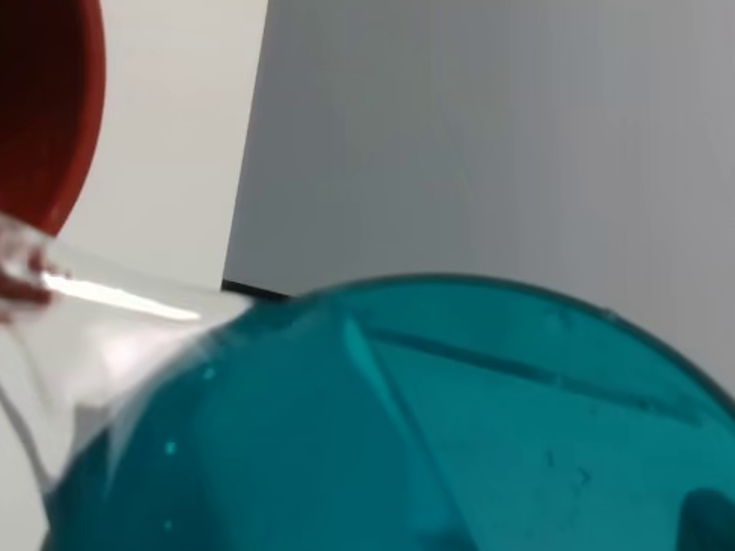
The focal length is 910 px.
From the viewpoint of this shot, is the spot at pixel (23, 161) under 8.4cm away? no
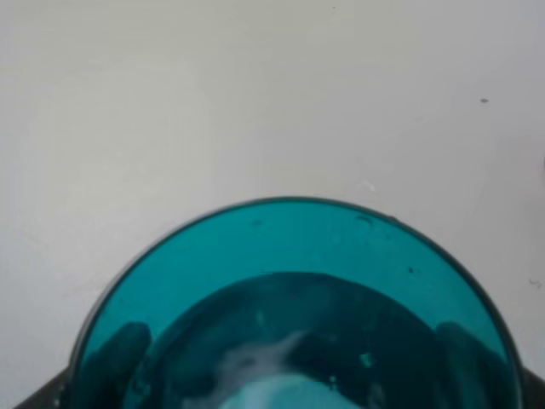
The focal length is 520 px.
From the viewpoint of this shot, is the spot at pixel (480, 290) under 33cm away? yes
